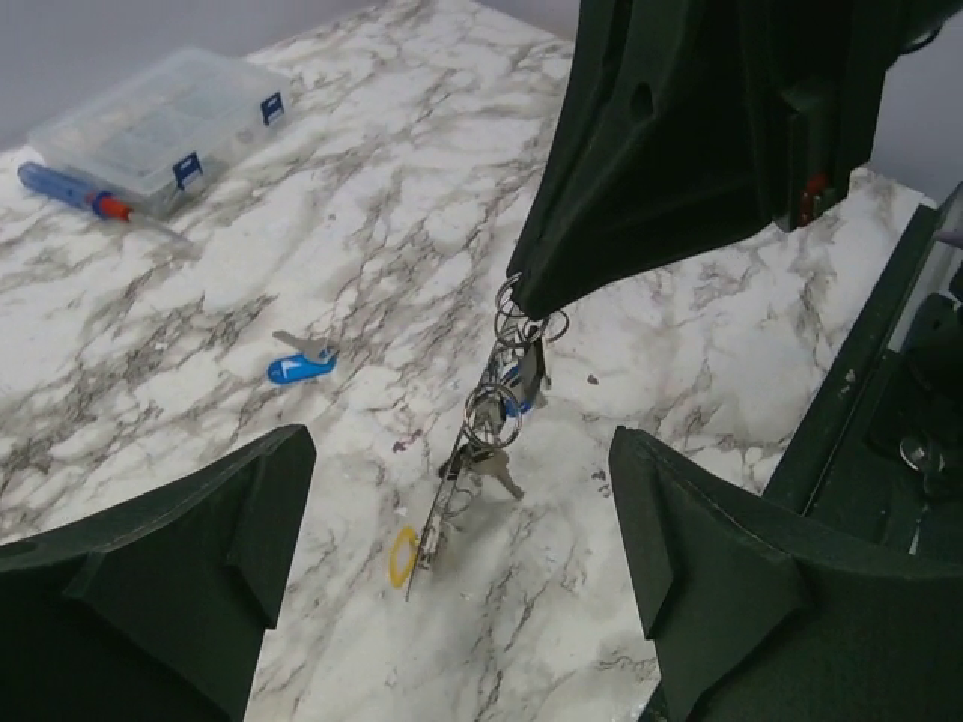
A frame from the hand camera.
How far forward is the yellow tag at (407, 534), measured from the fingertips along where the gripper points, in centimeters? 7.3 cm.
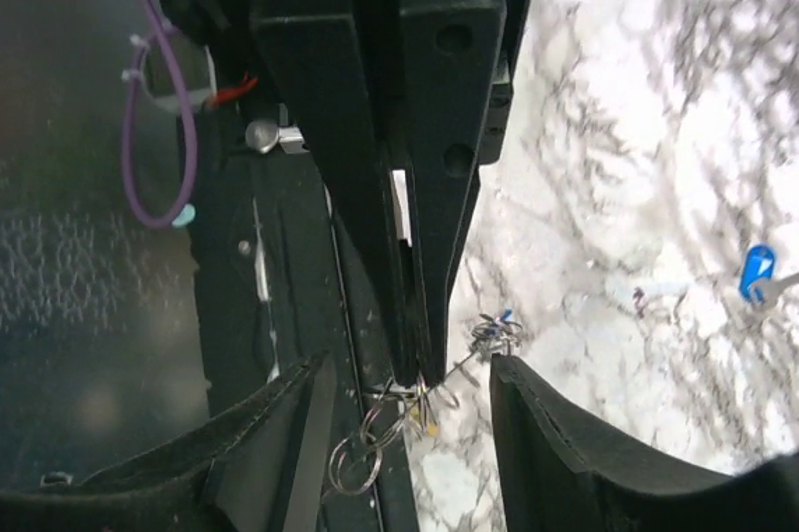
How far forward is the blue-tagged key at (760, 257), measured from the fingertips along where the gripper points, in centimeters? 22.8 cm.
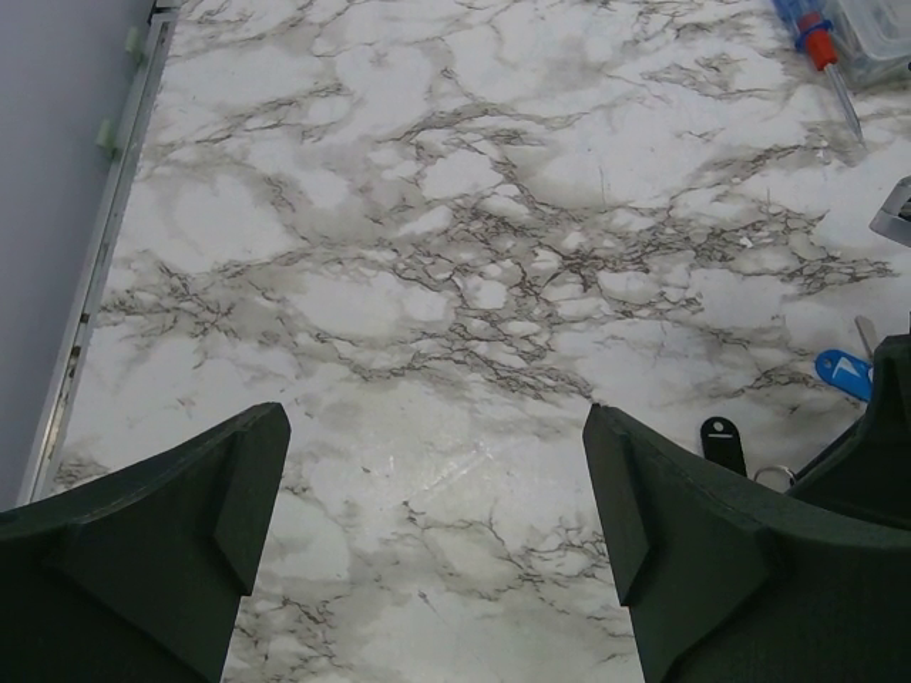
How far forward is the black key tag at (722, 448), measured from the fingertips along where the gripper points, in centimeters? 8.2 cm.
